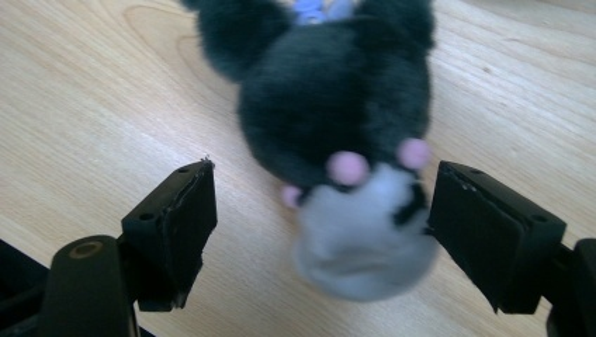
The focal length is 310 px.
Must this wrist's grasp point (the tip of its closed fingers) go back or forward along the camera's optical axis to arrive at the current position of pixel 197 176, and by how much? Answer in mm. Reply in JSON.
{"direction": "back", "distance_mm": 24}

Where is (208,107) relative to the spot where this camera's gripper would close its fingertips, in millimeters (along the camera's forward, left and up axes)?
(34, 51, 36)

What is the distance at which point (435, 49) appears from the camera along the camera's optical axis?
134mm

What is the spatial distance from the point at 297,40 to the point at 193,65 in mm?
67

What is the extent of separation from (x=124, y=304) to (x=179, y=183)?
3.7 centimetres

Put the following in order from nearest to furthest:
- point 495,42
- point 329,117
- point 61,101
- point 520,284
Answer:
point 520,284 → point 329,117 → point 495,42 → point 61,101

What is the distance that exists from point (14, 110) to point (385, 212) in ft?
0.617

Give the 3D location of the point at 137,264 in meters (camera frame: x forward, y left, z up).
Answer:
(0.068, 0.036, -0.021)

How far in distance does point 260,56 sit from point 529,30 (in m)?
0.116

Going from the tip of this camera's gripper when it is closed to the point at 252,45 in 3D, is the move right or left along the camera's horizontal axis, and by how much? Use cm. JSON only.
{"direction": "left", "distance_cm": 2.4}

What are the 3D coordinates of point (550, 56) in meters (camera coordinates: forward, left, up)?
(0.129, -0.108, 0.048)

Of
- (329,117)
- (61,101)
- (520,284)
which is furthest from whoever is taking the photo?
(61,101)

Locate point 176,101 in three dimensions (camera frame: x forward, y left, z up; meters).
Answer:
(0.147, 0.058, 0.032)

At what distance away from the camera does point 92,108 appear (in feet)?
0.497

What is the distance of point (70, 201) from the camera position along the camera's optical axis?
157 millimetres

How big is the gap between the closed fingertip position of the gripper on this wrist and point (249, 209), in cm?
5.0

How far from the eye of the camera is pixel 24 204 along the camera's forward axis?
160mm

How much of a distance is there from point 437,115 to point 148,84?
5.39 inches

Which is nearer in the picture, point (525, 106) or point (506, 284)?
point (506, 284)

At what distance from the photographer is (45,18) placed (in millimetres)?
150

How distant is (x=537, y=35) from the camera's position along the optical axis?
0.129 metres

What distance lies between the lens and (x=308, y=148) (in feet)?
0.335

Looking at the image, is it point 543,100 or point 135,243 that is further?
point 543,100

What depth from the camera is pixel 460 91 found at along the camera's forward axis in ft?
0.441

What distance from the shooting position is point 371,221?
10.4 cm

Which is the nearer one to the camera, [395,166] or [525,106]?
[395,166]

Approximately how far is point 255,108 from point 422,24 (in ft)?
0.187
